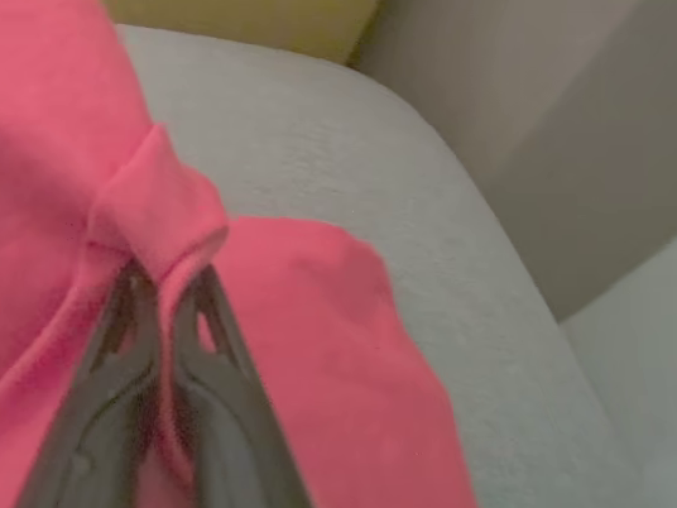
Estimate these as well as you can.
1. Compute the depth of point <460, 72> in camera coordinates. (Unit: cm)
~50.0 cm
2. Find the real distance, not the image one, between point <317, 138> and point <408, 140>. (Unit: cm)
~7.5 cm
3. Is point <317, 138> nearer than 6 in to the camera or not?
no
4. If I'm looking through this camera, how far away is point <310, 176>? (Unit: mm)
~350 mm
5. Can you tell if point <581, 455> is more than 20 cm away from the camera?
yes
